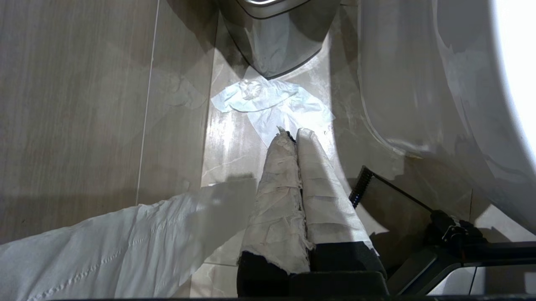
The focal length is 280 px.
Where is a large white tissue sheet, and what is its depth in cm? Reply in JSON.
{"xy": [278, 103], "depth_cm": 61.9}
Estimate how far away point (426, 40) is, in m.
0.341
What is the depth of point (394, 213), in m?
0.626
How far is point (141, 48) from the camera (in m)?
0.330
